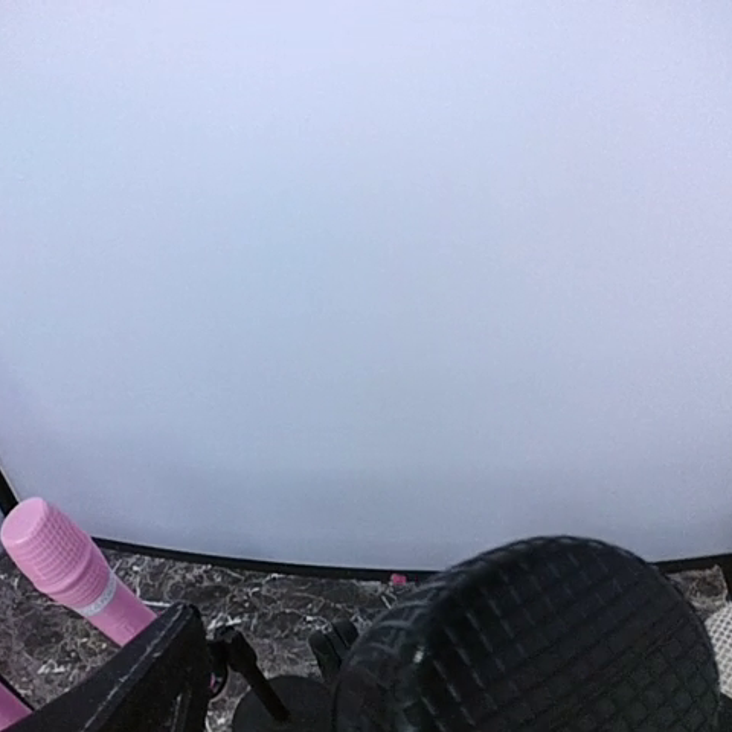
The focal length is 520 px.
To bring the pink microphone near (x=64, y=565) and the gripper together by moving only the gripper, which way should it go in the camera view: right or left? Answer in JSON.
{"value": "left"}
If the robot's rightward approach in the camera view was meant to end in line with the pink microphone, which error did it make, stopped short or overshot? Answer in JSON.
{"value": "overshot"}
